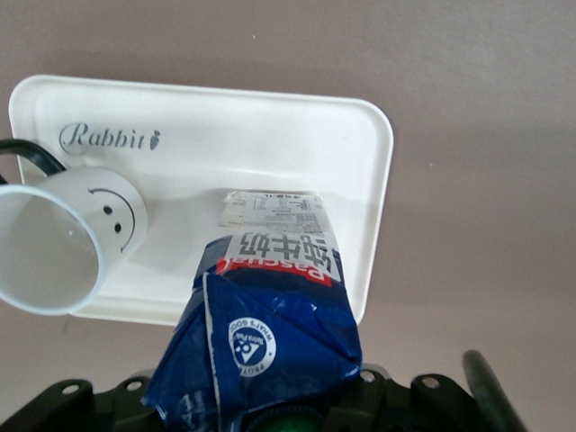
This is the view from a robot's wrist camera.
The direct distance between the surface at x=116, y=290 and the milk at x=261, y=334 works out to 27.9 centimetres.
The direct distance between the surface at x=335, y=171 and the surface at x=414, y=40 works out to 11.4 centimetres.
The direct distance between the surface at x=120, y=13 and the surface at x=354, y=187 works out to 22.4 centimetres.
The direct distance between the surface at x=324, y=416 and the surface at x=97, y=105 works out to 28.4 centimetres.
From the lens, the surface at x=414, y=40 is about 25.8 centimetres away.
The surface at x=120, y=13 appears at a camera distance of 25.8 centimetres.
